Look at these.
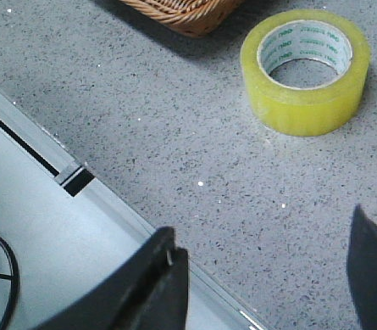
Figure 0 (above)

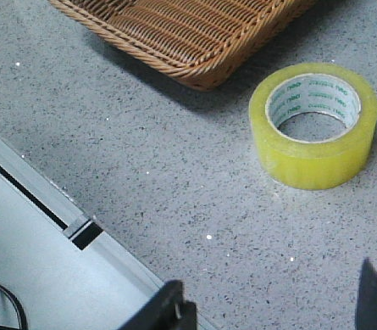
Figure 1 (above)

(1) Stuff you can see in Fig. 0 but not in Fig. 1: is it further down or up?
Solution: Down.
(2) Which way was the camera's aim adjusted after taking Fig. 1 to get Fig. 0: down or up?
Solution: Down.
